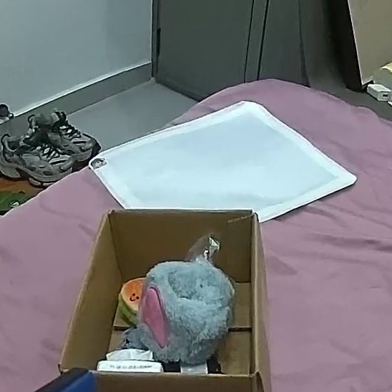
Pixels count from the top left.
In this photo, of the white packet at column 132, row 365 and the flat white bag at column 225, row 163, the more distant one is the flat white bag.
A gripper closing on the grey plush toy at column 186, row 310 needs an opening of about 0.078 meters.
The depth of the grey plush toy at column 186, row 310 is 0.430 meters.
